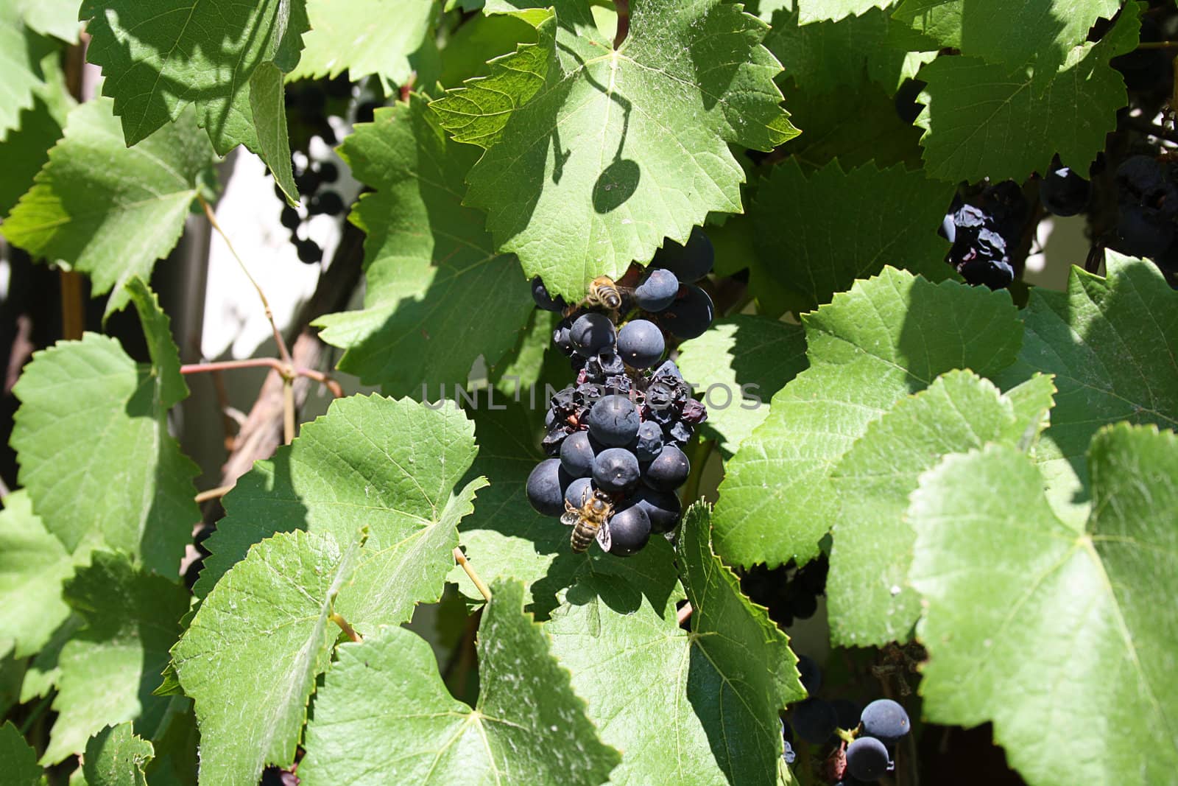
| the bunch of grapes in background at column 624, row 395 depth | 32.7 centimeters. |
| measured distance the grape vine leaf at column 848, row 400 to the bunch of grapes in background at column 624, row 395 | 5.5 centimeters. |
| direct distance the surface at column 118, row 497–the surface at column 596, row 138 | 22.1 centimeters. |
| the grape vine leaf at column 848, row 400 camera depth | 31.3 centimeters. |
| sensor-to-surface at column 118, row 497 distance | 44.6 centimeters. |
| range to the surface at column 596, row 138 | 33.6 centimeters. |
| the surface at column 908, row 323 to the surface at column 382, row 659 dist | 14.9 centimeters. |
